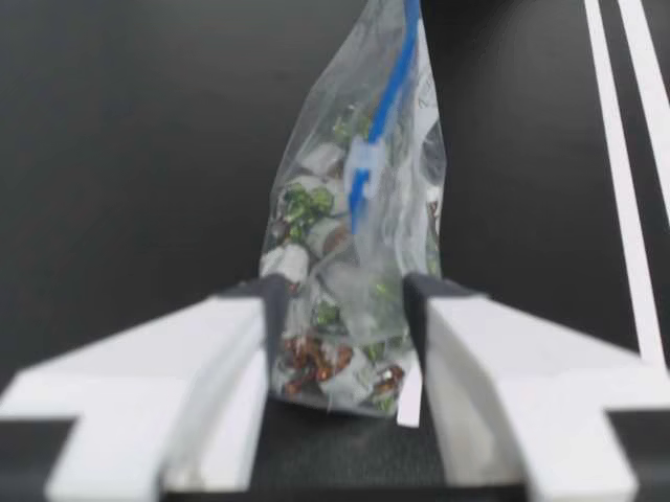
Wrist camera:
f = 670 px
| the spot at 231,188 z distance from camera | 31.8 centimetres |
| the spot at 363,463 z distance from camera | 25.5 centimetres |
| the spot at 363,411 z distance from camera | 26.1 centimetres |
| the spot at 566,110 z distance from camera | 38.8 centimetres |
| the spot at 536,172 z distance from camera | 35.5 centimetres |
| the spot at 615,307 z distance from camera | 30.8 centimetres |
